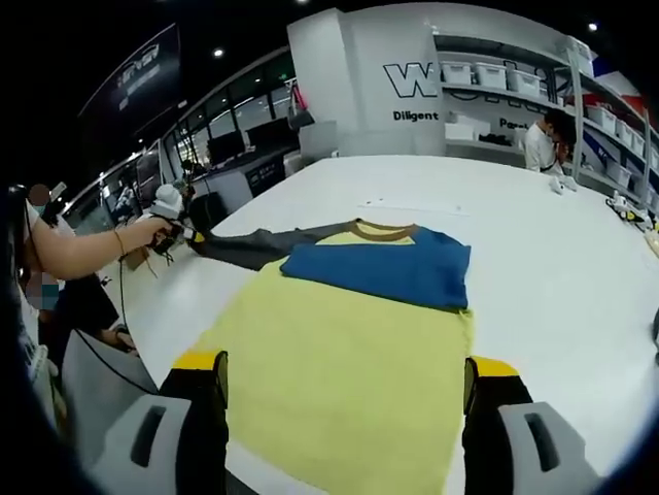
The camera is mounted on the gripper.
Query: depth of the yellow garment seen at [340, 361]
[centimetres] Digits only.
Result: 22.6
Query: what is distance of the blue sleeve seen at [386, 266] to the camera
[centimetres] Digits only.
Result: 33.1
Query: How far does the camera sit from the dark sleeve seen at [263, 243]? [centimetres] Digits only.
Result: 45.4
